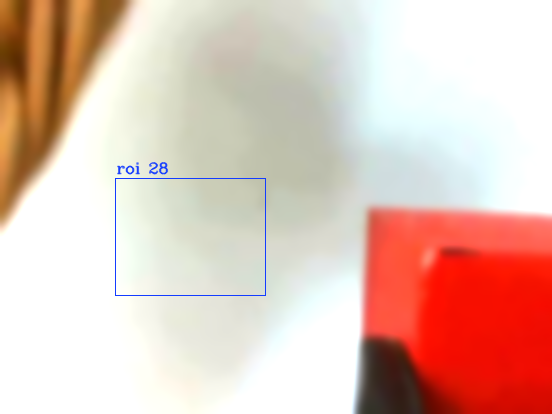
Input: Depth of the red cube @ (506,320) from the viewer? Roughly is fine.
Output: ~107 millimeters
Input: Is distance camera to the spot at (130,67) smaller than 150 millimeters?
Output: no
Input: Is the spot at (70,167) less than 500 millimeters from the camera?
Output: yes
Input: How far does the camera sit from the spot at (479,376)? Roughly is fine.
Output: ~107 millimeters
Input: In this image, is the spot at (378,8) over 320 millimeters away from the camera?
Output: no
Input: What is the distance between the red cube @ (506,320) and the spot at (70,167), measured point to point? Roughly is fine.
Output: ~148 millimeters
